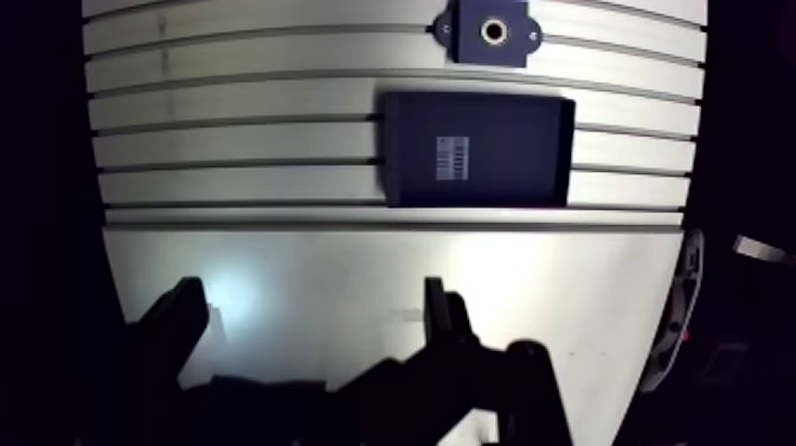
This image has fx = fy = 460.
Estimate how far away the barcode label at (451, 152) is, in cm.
53.7
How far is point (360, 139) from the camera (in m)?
0.500
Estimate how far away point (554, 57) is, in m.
0.464
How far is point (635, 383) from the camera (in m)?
0.634
